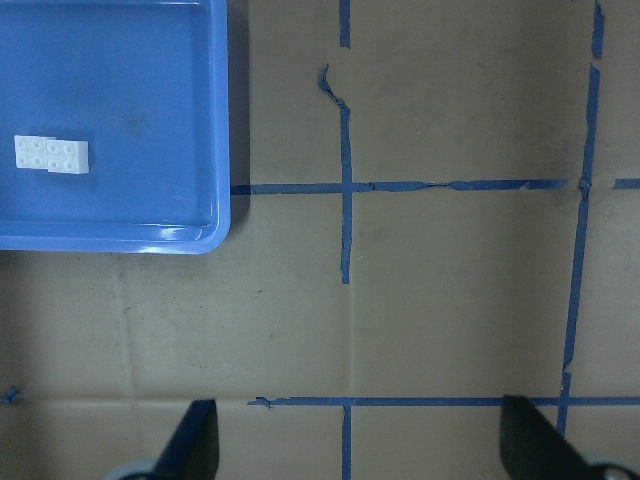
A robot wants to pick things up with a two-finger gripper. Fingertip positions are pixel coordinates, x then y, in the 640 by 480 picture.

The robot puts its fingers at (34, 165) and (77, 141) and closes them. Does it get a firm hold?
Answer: No

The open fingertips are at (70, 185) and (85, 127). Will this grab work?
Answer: Yes

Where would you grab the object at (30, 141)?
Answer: [[55, 126], [55, 180]]

